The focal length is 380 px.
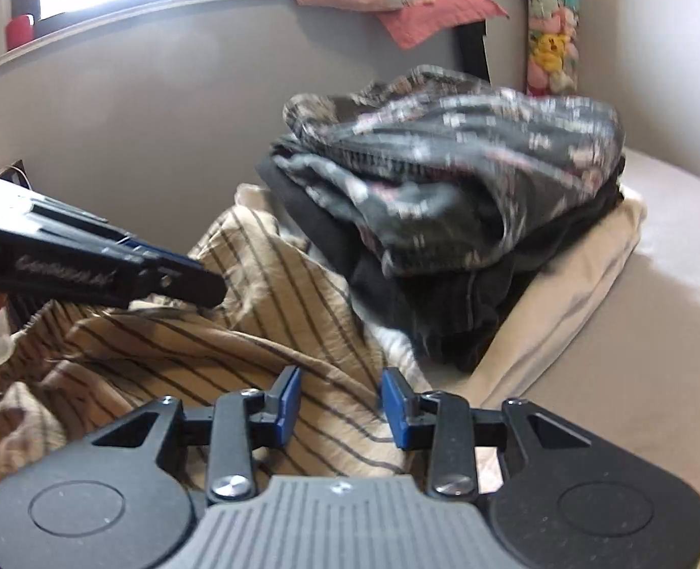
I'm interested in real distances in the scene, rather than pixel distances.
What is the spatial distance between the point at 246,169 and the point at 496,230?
3.538ft

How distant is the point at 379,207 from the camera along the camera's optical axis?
0.498 ft

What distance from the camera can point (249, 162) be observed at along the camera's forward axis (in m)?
1.09

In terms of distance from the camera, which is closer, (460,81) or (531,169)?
(531,169)

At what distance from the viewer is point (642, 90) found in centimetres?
111.9

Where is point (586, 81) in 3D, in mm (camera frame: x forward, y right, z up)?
(1340, 1122, 962)

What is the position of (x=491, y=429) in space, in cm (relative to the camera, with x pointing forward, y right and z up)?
(8.4, 3.5, -3.6)

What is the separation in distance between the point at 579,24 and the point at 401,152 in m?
1.87

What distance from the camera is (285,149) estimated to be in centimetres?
27.7

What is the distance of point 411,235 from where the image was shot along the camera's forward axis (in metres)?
0.14

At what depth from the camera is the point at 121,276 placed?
0.12m

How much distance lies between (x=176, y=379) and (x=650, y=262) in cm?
49.0

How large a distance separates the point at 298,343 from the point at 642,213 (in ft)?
1.16

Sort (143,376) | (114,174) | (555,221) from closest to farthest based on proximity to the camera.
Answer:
1. (143,376)
2. (555,221)
3. (114,174)

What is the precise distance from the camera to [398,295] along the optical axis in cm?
16.5

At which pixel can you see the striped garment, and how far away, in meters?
(259, 350), 0.144 meters

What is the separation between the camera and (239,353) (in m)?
0.14

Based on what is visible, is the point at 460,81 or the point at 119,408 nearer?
the point at 119,408
